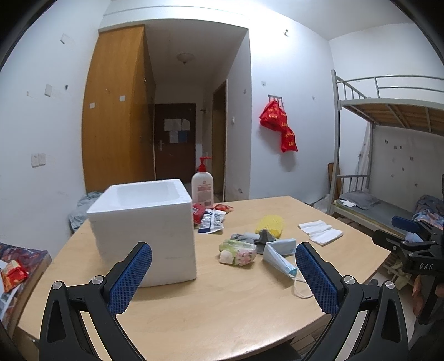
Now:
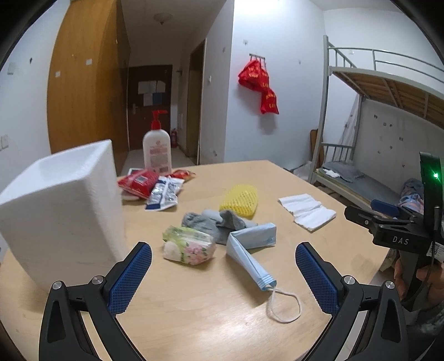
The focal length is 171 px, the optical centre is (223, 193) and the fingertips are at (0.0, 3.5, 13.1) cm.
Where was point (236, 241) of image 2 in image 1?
[271, 247]
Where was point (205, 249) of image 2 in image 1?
[251, 253]
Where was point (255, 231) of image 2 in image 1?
[282, 243]
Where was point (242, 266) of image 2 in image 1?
[274, 264]
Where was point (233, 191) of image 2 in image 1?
[264, 219]
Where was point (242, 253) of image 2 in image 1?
[275, 254]
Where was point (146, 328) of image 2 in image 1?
[210, 303]
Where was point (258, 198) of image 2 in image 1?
[283, 225]
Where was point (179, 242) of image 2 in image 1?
[232, 250]
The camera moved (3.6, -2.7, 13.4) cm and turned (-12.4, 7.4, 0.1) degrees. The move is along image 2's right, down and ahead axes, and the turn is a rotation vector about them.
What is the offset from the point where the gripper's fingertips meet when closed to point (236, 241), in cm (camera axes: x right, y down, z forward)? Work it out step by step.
Same point in image 1: (271, 247)
Lens distortion: too large to triangulate
Depth ≈ 21.9 cm
Right of the camera ≈ 1.8 cm
Down from the camera ≈ 6.3 cm
Offset = (right, down, depth) - fingertips = (1.8, 6.3, 21.9) - (0.0, 3.5, 13.1) = (1.8, 2.8, 8.8) cm
Between the fingers? no
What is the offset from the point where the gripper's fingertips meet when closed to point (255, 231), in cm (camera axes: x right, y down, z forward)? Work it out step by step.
Same point in image 1: (282, 243)
Lens distortion: too large to triangulate
Depth ≈ 25.0 cm
Right of the camera ≈ 4.8 cm
Down from the camera ≈ 5.8 cm
Offset = (right, down, depth) - fingertips = (4.8, 5.8, 25.0) - (0.0, 3.5, 13.1) = (4.8, 2.3, 11.9) cm
Between the fingers? no
